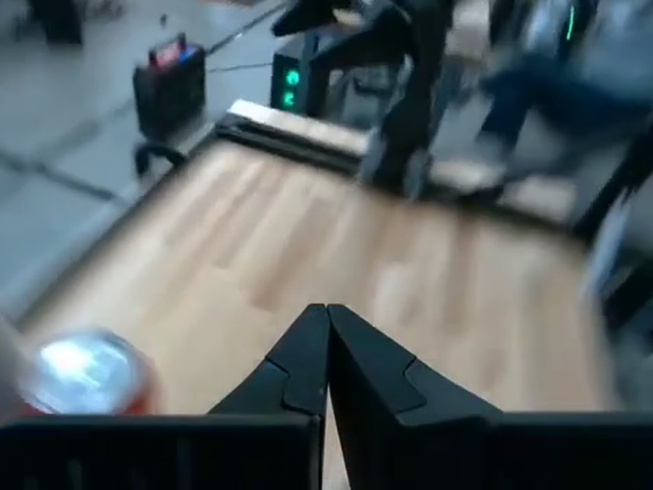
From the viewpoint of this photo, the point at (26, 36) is 3196 millimeters away.
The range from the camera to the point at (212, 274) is 641 millimeters.
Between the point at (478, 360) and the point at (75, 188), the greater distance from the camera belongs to the point at (75, 188).
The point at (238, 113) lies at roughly 978 millimeters from the camera.
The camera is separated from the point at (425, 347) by 613 millimeters.
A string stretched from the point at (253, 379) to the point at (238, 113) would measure 982 millimeters.
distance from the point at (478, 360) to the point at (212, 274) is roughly 390 millimeters
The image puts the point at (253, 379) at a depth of 67 millimeters.
